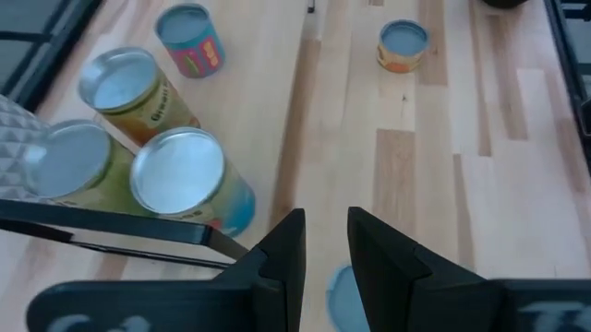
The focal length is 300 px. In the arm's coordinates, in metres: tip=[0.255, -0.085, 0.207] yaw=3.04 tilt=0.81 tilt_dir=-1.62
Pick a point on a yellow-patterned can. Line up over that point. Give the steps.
Yellow-patterned can: pixel (403, 44)
Spot straight below the gripper: (321, 283)
Gap right in the image ≈ 0.119 m
Gap up in the image ≈ 0.292 m
Image right, in the arm's axes = (cos(yaw), sin(yaw)) = (cos(3.04), sin(3.04)) = (-0.995, 0.101)
Image up, in the arm's axes = (-sin(yaw), cos(yaw)) = (-0.101, -0.995)
Move = gap right × image right + gap up × image up = 0.119 × (-0.995, 0.101) + 0.292 × (-0.101, -0.995) = (-0.148, -0.279) m
Goal = tip + move = (0.255, -0.085) + (-0.148, -0.279) = (0.107, -0.364) m
Distance to move = √((-0.148)² + (-0.279)²) = 0.316 m
Lined up to begin with (within 0.02 m)? 0.316 ≥ 0.02, so no
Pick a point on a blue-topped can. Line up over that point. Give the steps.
Blue-topped can: pixel (186, 31)
Spot straight below the gripper: (321, 283)
Gap right in the image ≈ -0.147 m
Gap up in the image ≈ 0.264 m
Image right, in the arm's axes = (cos(yaw), sin(yaw)) = (cos(3.04), sin(3.04)) = (-0.995, 0.101)
Image up, in the arm's axes = (-sin(yaw), cos(yaw)) = (-0.101, -0.995)
Move = gap right × image right + gap up × image up = -0.147 × (-0.995, 0.101) + 0.264 × (-0.101, -0.995) = (0.120, -0.278) m
Goal = tip + move = (0.255, -0.085) + (0.120, -0.278) = (0.375, -0.363) m
Distance to move = √(0.120² + (-0.278)²) = 0.303 m
Lined up to begin with (within 0.02 m)? 0.303 ≥ 0.02, so no
